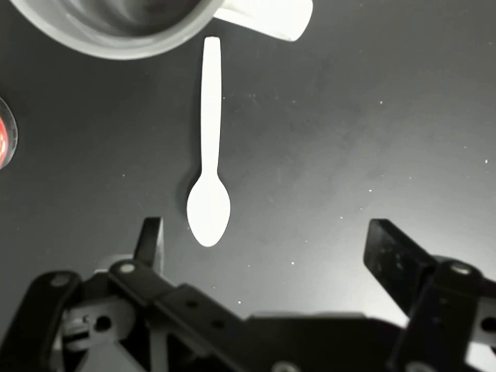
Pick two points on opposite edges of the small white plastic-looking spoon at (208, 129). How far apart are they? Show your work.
True size: about 15.1 cm
Edges: (208, 37), (208, 246)
Size in the image = 246 - 37 = 209 px
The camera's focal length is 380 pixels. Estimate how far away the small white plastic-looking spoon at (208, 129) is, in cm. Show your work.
Depth = focal length * true size / size in the image = 380 * 15.1 / 209 = 27.5 cm
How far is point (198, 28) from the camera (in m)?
0.126
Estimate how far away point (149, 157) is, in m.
0.273
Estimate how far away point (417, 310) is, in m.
0.090
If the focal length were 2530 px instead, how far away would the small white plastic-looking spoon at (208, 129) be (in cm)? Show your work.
Depth = focal length * true size / size in the image = 2530 * 15.1 / 209 = 182.8 cm
